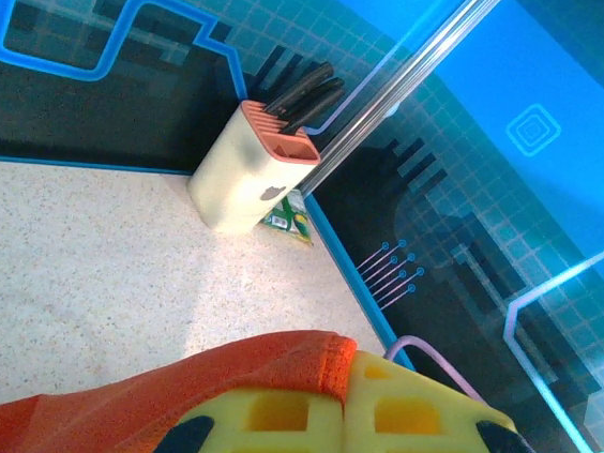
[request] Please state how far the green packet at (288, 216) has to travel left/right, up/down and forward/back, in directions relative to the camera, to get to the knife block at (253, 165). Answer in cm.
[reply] 2.9 cm left, 7.8 cm up and 22.4 cm back
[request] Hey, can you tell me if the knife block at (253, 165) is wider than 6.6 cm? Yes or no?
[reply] yes
